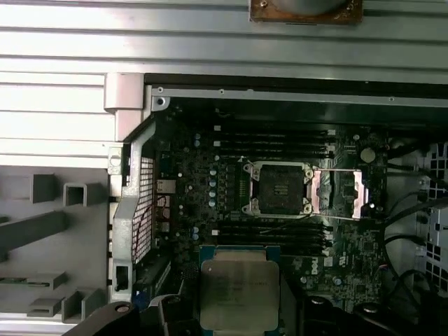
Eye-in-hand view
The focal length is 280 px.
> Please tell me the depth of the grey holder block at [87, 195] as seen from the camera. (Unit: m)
about 0.354 m
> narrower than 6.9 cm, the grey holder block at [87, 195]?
yes
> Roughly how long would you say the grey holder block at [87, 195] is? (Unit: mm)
about 55 mm
